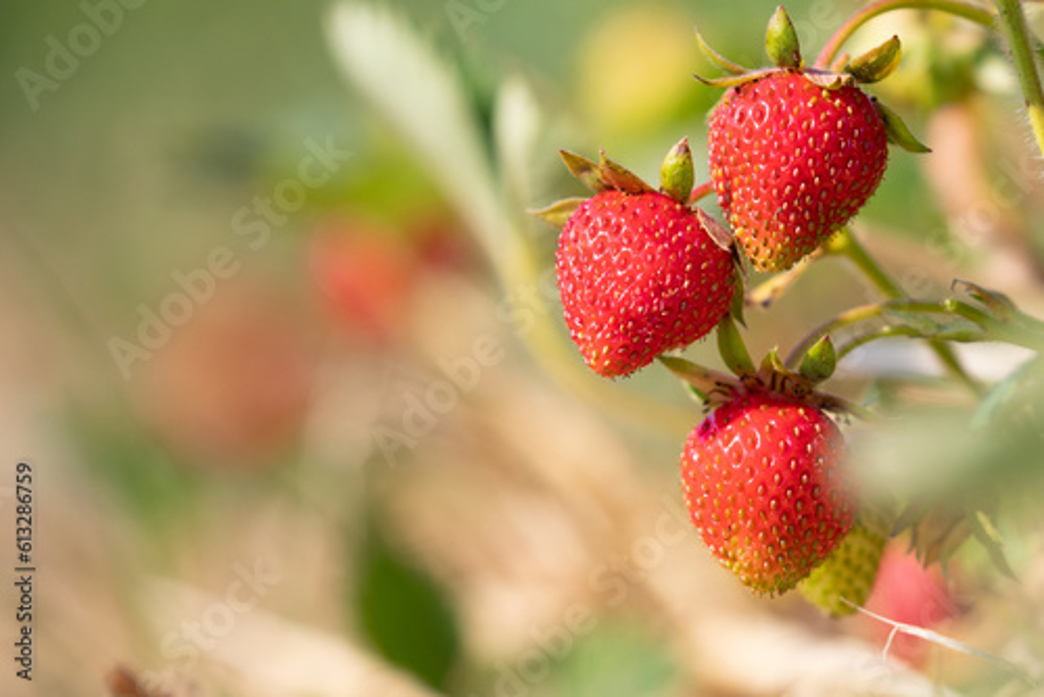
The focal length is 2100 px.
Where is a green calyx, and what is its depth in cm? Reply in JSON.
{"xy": [633, 184], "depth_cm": 31.7}
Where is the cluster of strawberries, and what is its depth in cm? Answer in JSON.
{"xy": [698, 291], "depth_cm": 30.7}
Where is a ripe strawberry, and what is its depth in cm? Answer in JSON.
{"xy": [798, 145], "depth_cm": 30.3}
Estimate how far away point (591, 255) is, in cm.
31.6
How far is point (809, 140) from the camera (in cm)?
30.3
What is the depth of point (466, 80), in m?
0.42
